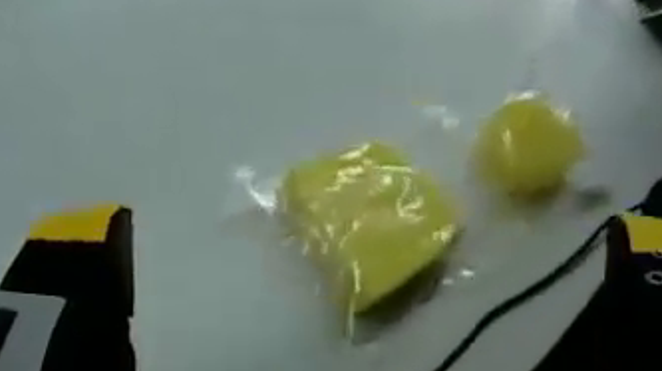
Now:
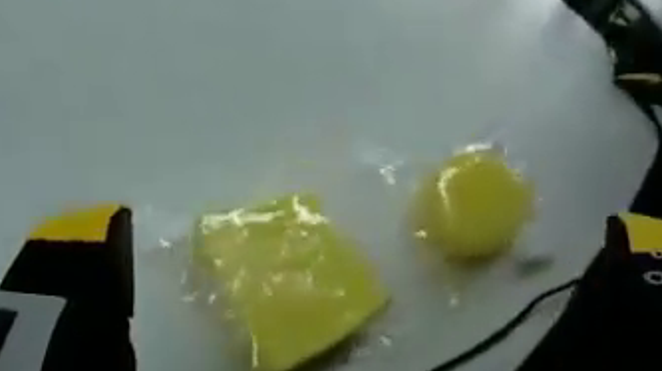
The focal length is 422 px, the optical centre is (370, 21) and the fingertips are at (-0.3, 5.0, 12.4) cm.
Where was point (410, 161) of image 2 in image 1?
[465, 117]
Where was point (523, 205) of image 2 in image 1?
[573, 145]
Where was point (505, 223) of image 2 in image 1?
[559, 161]
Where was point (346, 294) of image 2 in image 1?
[431, 220]
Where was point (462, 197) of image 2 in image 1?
[517, 136]
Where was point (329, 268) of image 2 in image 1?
[411, 202]
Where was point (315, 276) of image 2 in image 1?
[399, 209]
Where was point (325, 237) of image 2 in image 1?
[404, 174]
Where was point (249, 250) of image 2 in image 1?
[339, 192]
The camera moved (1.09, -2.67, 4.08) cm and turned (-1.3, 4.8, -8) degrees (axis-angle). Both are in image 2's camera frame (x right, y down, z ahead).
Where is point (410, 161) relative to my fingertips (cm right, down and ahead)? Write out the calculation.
Same point in image 1: (465, 117)
Lens distortion: small
Corrected for the turn = (465, 117) rotated by (1.3, -4.8, 8) degrees = (415, 115)
Parallax in y = 115 - 161 = -46 px
Pixels from centre = 115 - 21 = 94 px
Depth = (focal length × move down - pixels from centre × move ahead) / parallax = (422 × (-2.67) - 94 × 4.08) / (-46) = (-1126.74 - 383.52) / (-46) = -1510.26 / (-46) = 32.8 cm
Right of the camera ≈ 3.2 cm
Down from the camera ≈ 11.4 cm
From the fingertips = (right, down, depth) - fingertips = (3.2, 11.4, 32.8) - (-0.3, 5.0, 12.4) = (3.5, 6.4, 20.4) cm
Is that point where the fingertips would close? no
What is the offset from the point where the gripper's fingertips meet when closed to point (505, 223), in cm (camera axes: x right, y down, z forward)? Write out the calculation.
Same point in image 1: (559, 161)
Lens distortion: too large to triangulate
Depth by eye ≈ 25.6 cm
Right of the camera ≈ 9.3 cm
Down from the camera ≈ 13.9 cm
From the fingertips = (right, down, depth) - fingertips = (9.3, 13.9, 25.6) - (-0.3, 5.0, 12.4) = (9.6, 8.9, 13.2) cm
Is that point where the fingertips would close? no
